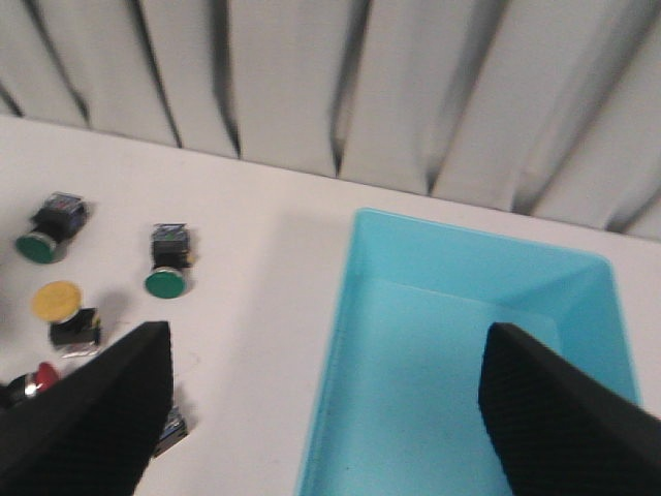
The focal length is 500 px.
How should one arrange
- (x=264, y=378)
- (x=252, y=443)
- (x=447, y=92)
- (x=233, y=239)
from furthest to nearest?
(x=233, y=239) → (x=447, y=92) → (x=264, y=378) → (x=252, y=443)

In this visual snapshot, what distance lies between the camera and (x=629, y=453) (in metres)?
0.067

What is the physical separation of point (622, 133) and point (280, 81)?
1.112 ft

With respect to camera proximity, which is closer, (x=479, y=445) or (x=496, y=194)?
(x=479, y=445)

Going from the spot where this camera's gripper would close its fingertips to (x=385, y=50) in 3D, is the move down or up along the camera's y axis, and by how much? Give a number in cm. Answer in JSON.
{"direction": "up", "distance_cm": 20.3}

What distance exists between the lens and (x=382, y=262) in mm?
526

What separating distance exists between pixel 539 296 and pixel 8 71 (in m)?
0.648

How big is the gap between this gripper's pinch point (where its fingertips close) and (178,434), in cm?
35.2

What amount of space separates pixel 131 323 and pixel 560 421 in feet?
1.577

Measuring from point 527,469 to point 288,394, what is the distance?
1.284 feet

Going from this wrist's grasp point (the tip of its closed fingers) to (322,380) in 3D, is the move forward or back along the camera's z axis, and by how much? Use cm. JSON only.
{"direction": "forward", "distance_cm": 26.6}

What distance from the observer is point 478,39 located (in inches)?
18.33

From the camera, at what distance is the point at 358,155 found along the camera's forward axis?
0.598m

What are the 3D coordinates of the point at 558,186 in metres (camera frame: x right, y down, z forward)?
(0.253, -0.057, 0.577)

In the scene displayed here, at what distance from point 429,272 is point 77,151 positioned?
459 mm

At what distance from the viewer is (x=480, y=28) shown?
455 millimetres

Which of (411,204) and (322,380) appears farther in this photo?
(411,204)

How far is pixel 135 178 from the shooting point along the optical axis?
24.45 inches

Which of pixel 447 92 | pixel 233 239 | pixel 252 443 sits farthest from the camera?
pixel 233 239

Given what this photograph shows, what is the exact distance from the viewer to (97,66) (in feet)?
1.859

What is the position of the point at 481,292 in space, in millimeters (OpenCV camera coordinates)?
(153, 58, 527)

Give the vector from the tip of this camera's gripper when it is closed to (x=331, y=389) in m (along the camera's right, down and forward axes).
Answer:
(-0.004, 0.108, 0.350)

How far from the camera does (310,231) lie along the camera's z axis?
1.942 ft

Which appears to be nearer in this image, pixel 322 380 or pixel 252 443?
pixel 322 380

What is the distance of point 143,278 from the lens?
0.533 m

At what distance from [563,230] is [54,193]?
23.29 inches

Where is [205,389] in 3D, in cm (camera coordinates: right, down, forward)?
(-11.8, 13.9, 46.4)
